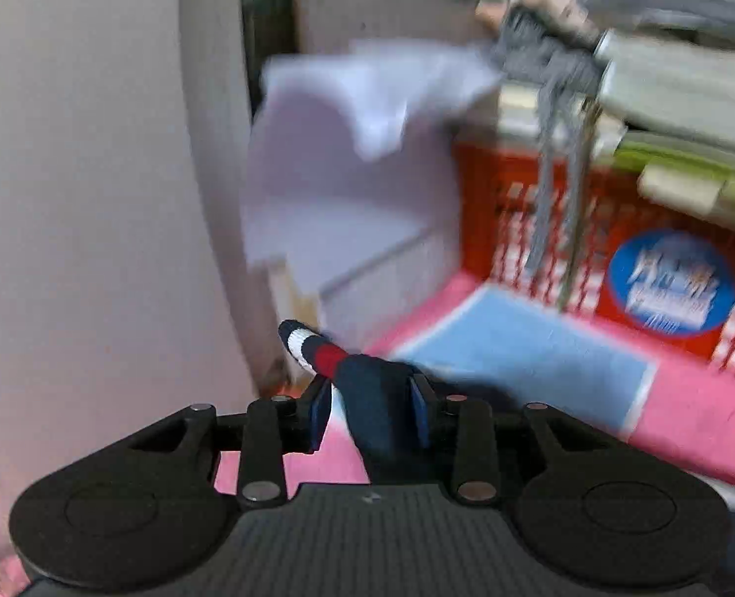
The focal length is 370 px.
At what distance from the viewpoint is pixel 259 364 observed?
220 millimetres

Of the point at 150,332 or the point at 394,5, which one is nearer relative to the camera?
the point at 150,332

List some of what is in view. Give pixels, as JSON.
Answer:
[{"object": "pink bed", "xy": [693, 419]}, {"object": "dark blue sleeve", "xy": [367, 399]}]

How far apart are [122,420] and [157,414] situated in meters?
0.022

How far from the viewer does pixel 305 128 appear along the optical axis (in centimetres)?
19.2

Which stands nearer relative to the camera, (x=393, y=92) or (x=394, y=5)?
(x=393, y=92)

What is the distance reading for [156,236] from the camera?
0.154 m

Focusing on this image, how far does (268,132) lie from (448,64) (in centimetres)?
12.3

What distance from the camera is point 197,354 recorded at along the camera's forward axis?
0.185m

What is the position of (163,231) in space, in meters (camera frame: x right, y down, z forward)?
(-0.098, -0.032, 0.156)

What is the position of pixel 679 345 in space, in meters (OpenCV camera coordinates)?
(0.234, 0.036, 0.203)

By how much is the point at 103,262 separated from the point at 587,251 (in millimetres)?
307

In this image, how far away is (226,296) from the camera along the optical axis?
193 mm

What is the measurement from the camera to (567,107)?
7.53 inches

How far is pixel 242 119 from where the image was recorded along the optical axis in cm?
17.1

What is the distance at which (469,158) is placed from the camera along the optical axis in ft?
0.914

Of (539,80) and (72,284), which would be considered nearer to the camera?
(72,284)

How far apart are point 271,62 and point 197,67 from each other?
0.048 m
